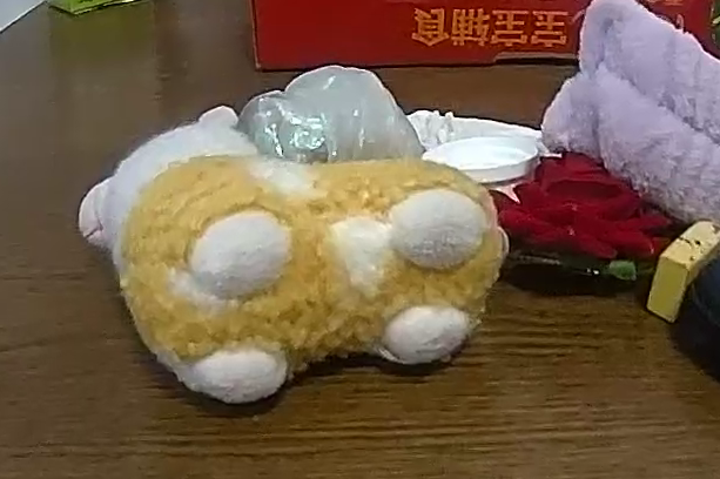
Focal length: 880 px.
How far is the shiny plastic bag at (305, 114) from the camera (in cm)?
30.1
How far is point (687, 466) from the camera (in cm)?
20.7
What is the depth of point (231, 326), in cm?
20.8
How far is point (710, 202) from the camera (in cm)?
26.4
